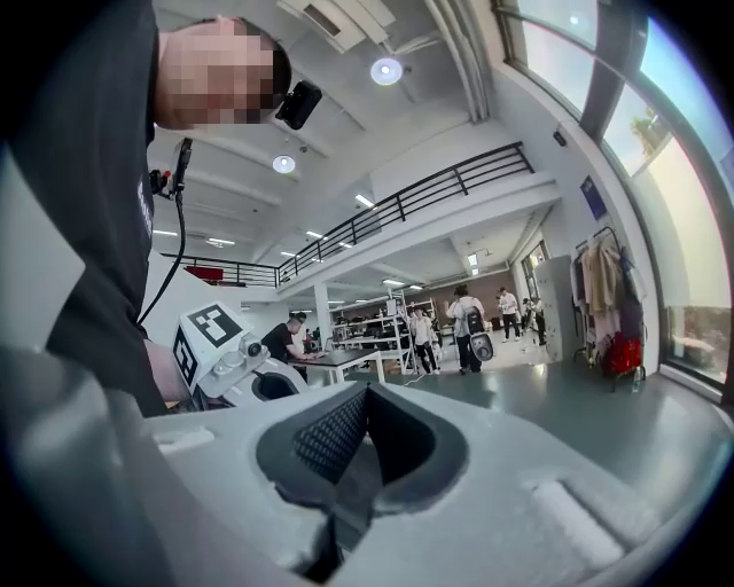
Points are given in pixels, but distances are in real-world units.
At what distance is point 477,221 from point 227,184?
674.6 cm

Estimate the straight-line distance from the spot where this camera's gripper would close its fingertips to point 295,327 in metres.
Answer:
2.368

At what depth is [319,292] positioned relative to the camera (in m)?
4.394

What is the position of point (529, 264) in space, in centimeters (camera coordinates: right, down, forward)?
(528.7, -101.1, 447.7)

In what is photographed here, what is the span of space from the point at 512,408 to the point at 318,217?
7.086 m

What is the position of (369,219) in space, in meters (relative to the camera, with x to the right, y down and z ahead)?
(0.002, -1.720, 3.761)

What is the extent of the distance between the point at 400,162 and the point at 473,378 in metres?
4.506

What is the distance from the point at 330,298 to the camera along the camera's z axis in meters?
5.880

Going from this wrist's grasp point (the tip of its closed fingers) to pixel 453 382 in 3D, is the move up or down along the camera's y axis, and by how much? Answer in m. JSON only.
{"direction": "down", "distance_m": 1.257}

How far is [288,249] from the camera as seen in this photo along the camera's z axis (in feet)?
25.029

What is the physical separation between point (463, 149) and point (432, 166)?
716 millimetres

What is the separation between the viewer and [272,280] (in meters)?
6.124

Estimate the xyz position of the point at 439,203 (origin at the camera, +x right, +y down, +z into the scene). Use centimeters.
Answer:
(127.3, -166.1, 280.3)

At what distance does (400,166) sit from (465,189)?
164.7 centimetres

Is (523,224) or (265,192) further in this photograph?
(265,192)

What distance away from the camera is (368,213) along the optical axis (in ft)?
12.717

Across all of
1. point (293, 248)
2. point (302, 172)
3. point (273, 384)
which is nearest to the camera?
point (273, 384)

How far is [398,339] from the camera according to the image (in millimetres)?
3140

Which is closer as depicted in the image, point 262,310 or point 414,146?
point 414,146

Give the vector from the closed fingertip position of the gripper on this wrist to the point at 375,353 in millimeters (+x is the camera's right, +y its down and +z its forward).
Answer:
(80, 685, 1982)

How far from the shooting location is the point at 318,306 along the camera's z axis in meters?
4.355

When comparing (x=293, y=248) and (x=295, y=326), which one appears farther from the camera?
(x=293, y=248)

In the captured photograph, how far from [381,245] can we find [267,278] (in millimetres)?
4991

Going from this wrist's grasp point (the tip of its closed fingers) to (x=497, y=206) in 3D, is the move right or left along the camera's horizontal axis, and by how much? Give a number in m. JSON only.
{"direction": "right", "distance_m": 1.923}

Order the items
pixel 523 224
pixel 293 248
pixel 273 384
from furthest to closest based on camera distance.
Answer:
pixel 293 248 → pixel 523 224 → pixel 273 384

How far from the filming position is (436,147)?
2.839 meters

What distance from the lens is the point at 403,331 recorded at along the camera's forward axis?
11.903ft
